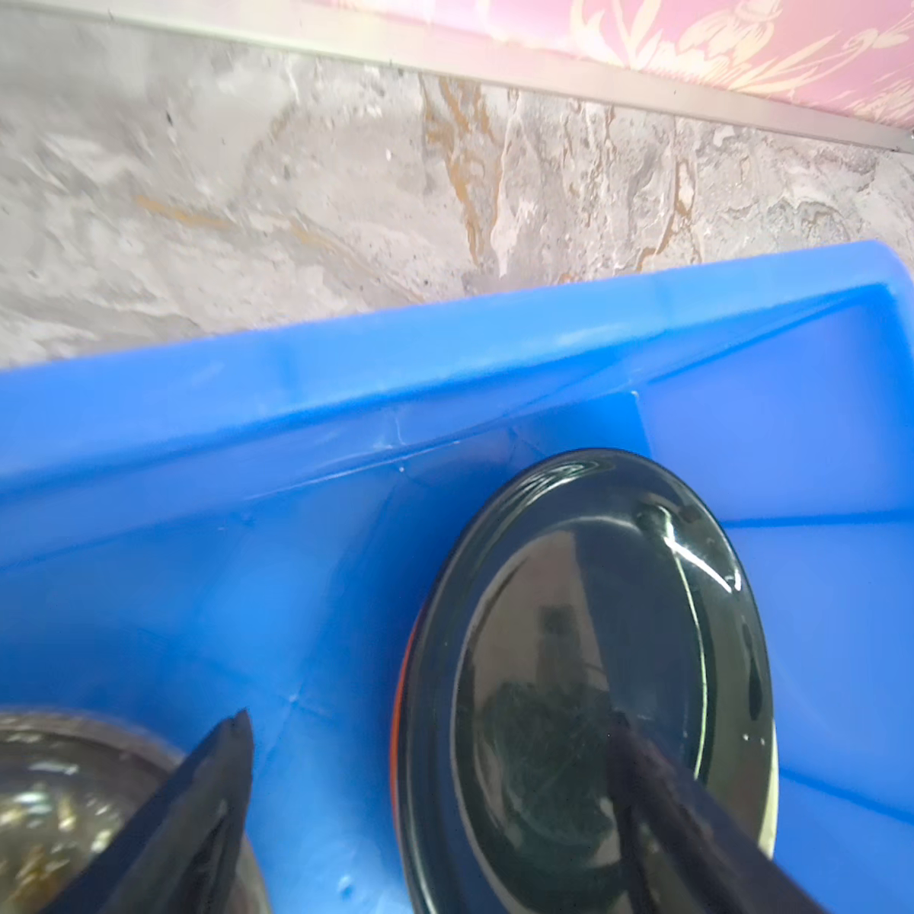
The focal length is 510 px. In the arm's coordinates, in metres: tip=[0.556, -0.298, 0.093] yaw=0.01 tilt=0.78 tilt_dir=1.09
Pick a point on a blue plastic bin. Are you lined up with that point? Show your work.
Blue plastic bin: pixel (154, 538)
Spot straight below the gripper: (331, 677)
Offset right in the image ≈ -0.050 m
Offset up in the image ≈ 0.037 m
Image right, in the arm's axes = (cos(yaw), sin(yaw)) = (cos(0.01), sin(0.01)) = (1.000, 0.010)
Image up, in the arm's axes = (-sin(yaw), cos(yaw)) = (-0.010, 1.000)
Move = offset right · image right + offset up · image up = -0.050 · (1.000, 0.010) + 0.037 · (-0.010, 1.000) = (-0.050, 0.036) m
New position = tip + move = (0.556, -0.298) + (-0.050, 0.036) = (0.506, -0.262) m
Length of the move = √((-0.050)² + 0.036²) = 0.062 m
Lined up (within 0.02 m)? 0.062 ≥ 0.02, so no
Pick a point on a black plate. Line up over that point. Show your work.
Black plate: pixel (590, 611)
Spot straight below the gripper: (331, 677)
Offset right in the image ≈ 0.078 m
Offset up in the image ≈ 0.017 m
Image right, in the arm's axes = (cos(yaw), sin(yaw)) = (cos(0.01), sin(0.01)) = (1.000, 0.010)
Image up, in the arm's axes = (-sin(yaw), cos(yaw)) = (-0.010, 1.000)
Move = offset right · image right + offset up · image up = 0.078 · (1.000, 0.010) + 0.017 · (-0.010, 1.000) = (0.078, 0.018) m
New position = tip + move = (0.556, -0.298) + (0.078, 0.018) = (0.634, -0.280) m
Length of the move = √(0.078² + 0.018²) = 0.080 m
Lined up already (within 0.02 m)? 0.080 ≥ 0.02, so no
